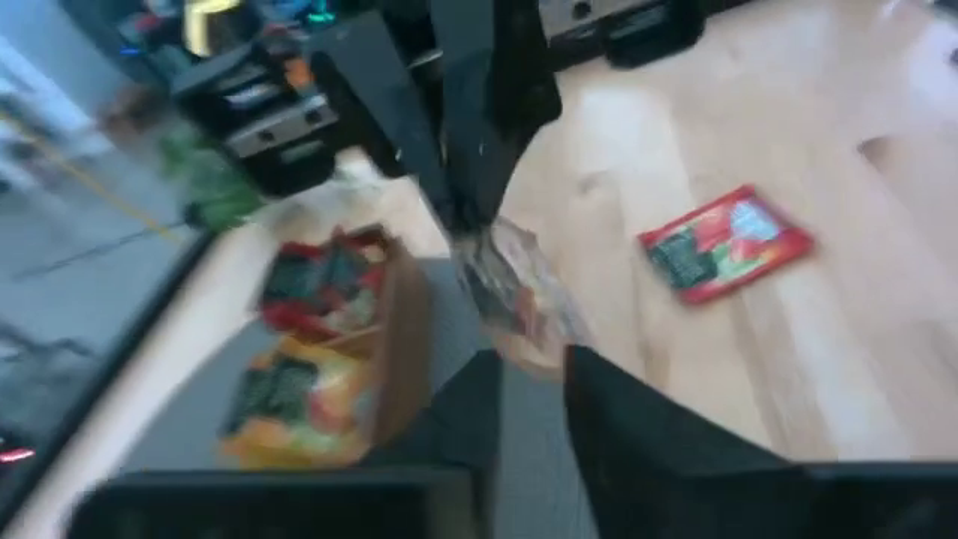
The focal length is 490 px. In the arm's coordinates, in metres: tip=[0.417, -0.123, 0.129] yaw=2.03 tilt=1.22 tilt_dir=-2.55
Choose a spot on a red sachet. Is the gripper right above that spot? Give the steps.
Red sachet: at (734, 240)
Where the gripper would land: below the picture
Error right in the picture ≈ 0.097 m
Error up in the picture ≈ 0.148 m
Picture right, in the arm's axes = (cos(yaw), sin(yaw)) = (cos(2.03), sin(2.03)) = (-0.443, 0.896)
Picture up, in the arm's axes = (-sin(yaw), cos(yaw)) = (-0.896, -0.443)
Move = error right × picture right + error up × picture up = 0.097 × (-0.443, 0.896) + 0.148 × (-0.896, -0.443) = (-0.176, 0.021) m
New position = tip + move = (0.417, -0.123) + (-0.176, 0.021) = (0.241, -0.102) m
Length of the move = √((-0.176)² + 0.021²) = 0.177 m
Lined up (within 0.02 m)? 0.177 ≥ 0.02, so no
